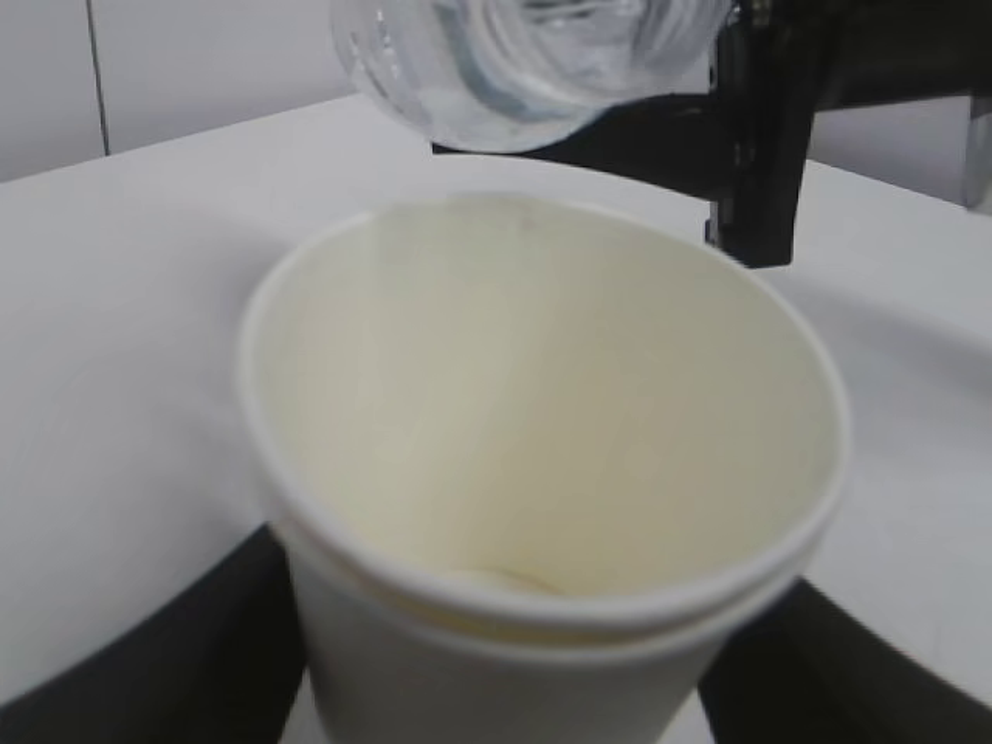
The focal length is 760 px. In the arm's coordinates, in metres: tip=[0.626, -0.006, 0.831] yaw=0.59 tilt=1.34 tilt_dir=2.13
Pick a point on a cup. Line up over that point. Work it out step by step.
Cup: pixel (543, 465)
Where the gripper would land: below the picture
Gap right in the picture ≈ 0.006 m
Gap up in the picture ≈ 0.020 m
Picture right, in the arm's axes = (cos(yaw), sin(yaw)) = (cos(0.59), sin(0.59)) = (0.831, 0.556)
Picture up, in the arm's axes = (-sin(yaw), cos(yaw)) = (-0.556, 0.831)
Move = gap right × picture right + gap up × picture up = 0.006 × (0.831, 0.556) + 0.020 × (-0.556, 0.831) = (-0.006, 0.020) m
Target = tip + move = (0.626, -0.006) + (-0.006, 0.020) = (0.620, 0.014) m
Length of the move = √((-0.006)² + 0.020²) = 0.021 m
Already lined up (within 0.02 m)? 0.021 ≥ 0.02, so no
